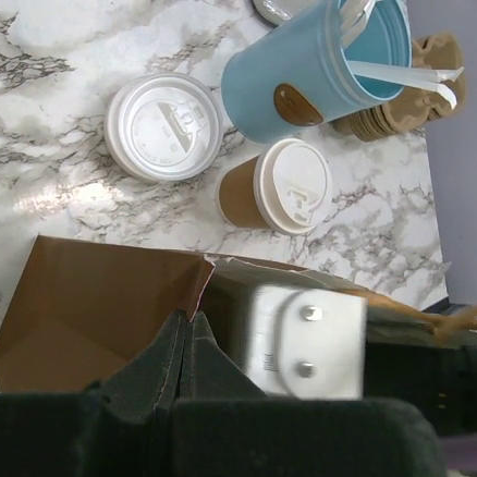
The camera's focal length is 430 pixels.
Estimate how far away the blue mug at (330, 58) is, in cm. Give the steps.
Physical size ≈ 18.6 cm
Edge pixels: (222, 96), (408, 31)
Apparent size = sqrt((408 - 222)^2 + (96 - 31)^2) = 197 px
Distance = focal length * physical size / apparent size = 430 * 18.6 / 197 = 40.6 cm
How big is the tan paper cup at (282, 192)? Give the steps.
Physical size ≈ 10.9 cm
Edge pixels: (232, 223), (327, 166)
Apparent size = sqrt((327 - 232)^2 + (223 - 166)^2) = 111 px
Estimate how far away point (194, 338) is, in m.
0.114
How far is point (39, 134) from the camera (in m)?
0.359
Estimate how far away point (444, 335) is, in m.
0.198
